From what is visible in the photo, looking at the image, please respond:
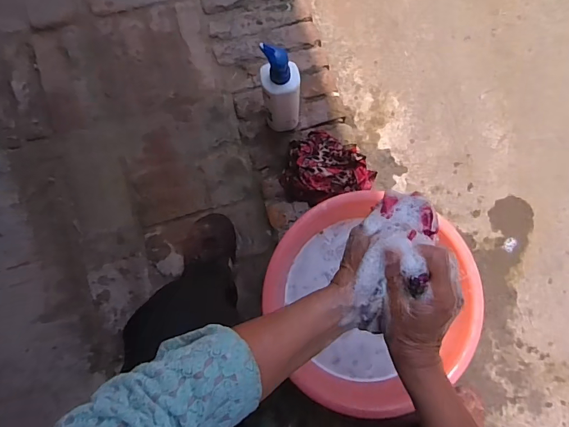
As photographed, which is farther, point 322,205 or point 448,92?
point 448,92

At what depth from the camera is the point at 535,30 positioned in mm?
976

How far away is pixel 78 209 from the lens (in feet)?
2.79

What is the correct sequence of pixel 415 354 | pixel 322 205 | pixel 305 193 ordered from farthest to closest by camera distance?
pixel 305 193
pixel 322 205
pixel 415 354

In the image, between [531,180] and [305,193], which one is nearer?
[305,193]

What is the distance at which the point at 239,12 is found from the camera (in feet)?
3.00

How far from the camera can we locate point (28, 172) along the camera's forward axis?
865 mm

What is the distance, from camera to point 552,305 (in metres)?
0.88

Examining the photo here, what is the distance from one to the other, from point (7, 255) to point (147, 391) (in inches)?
26.73

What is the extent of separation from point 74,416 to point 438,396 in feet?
0.95

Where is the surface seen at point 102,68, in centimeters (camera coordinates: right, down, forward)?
(-38.4, -30.8, 89.6)

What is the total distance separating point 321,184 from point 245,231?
18.2 centimetres

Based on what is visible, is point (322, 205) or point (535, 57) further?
point (535, 57)

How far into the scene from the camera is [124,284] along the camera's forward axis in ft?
2.71

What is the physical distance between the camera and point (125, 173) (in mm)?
862

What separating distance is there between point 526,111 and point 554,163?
0.470 ft

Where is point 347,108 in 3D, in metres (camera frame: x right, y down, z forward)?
(0.151, -0.250, 0.958)

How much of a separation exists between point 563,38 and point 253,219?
2.978 ft

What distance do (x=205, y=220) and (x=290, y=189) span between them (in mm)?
179

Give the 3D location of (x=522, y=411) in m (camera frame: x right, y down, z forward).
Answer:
(0.513, 0.428, 0.845)

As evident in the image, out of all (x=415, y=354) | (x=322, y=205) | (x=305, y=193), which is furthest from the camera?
(x=305, y=193)

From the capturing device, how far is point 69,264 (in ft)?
2.71

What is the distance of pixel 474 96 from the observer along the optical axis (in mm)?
970
